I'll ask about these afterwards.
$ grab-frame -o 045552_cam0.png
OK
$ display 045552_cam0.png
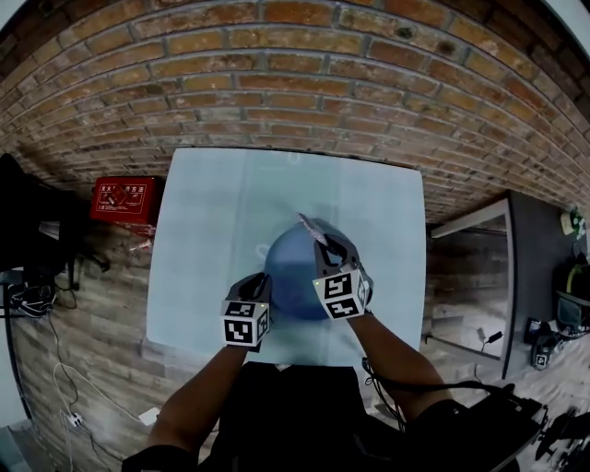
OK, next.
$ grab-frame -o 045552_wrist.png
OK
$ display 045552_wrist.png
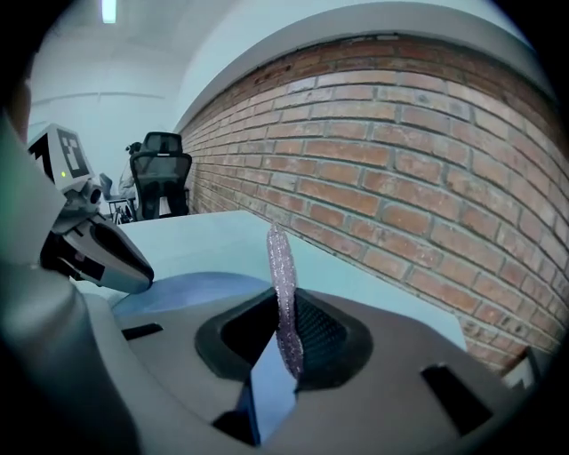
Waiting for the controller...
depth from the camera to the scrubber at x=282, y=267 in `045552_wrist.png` It's 107 millimetres away.
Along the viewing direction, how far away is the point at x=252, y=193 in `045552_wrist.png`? 549 millimetres, roughly.
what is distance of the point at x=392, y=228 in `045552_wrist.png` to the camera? The camera is 259 millimetres from the point at x=392, y=228 in `045552_wrist.png`.
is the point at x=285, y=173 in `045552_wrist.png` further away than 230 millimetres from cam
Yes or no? Yes.
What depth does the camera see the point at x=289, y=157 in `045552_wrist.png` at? It's 408 millimetres away.
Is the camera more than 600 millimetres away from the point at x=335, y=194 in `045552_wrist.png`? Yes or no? No.
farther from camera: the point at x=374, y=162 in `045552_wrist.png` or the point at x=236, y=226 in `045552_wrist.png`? I'd go with the point at x=236, y=226 in `045552_wrist.png`.
